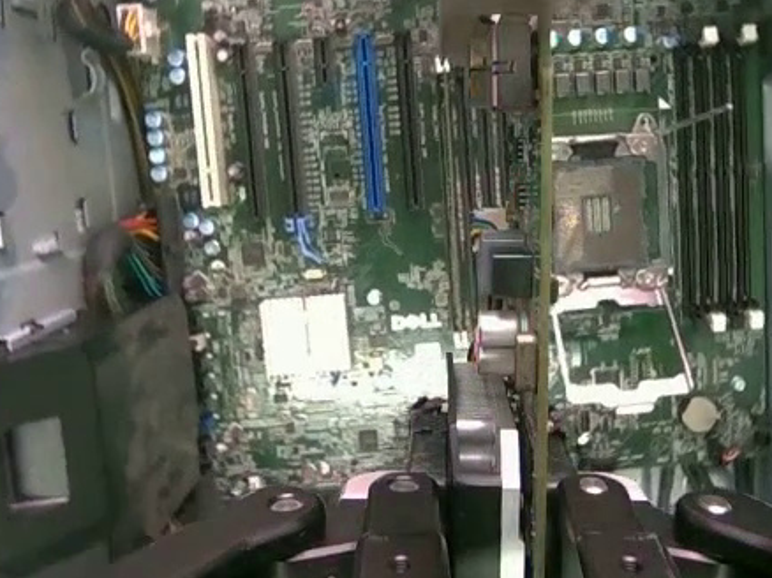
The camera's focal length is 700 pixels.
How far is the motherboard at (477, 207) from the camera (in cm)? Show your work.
True span ≈ 30.5 cm
Endpoints: (186, 247), (760, 169)
Apparent span = √((760 - 186)² + (247 - 169)²) = 579 px
Distance = focal length × true span / apparent span = 700 × 30.5 / 579 = 36.9 cm
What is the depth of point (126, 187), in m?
0.34
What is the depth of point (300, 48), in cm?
35.5
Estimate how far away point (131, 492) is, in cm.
27.4
